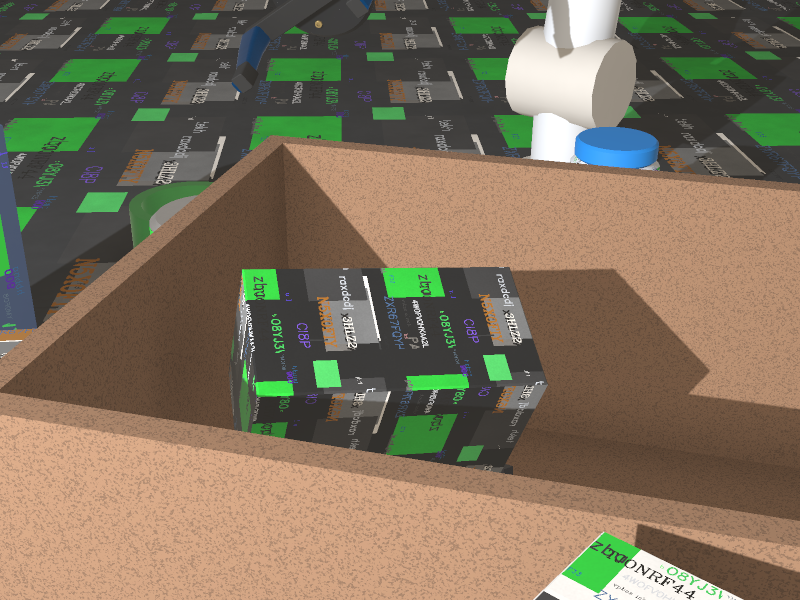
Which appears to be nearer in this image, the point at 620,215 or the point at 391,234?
the point at 620,215

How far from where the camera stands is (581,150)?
2.574 ft

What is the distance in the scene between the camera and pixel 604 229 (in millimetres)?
560

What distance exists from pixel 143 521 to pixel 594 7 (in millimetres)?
659

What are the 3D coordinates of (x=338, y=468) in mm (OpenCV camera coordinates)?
(-19, 51, 311)

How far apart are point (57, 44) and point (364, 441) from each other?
4.125 feet

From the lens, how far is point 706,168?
1061 mm

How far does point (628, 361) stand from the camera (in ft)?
1.941

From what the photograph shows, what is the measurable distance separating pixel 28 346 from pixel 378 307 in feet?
0.478

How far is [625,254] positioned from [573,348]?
6.7 centimetres

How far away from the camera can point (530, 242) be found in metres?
0.575

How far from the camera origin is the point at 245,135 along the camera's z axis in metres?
1.144

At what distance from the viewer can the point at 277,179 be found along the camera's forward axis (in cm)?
58.5

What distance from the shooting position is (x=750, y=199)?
53.3cm

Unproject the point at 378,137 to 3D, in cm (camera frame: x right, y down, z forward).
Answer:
(-2.4, -18.0, 114.2)

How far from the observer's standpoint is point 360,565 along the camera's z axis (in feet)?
1.063

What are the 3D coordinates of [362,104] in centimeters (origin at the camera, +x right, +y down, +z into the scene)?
(-4.6, -23.9, 125.7)

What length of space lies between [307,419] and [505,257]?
199 millimetres

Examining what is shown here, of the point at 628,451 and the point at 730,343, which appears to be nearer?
the point at 730,343

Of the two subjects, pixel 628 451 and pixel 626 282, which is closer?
pixel 626 282

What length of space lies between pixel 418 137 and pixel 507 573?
0.874 m
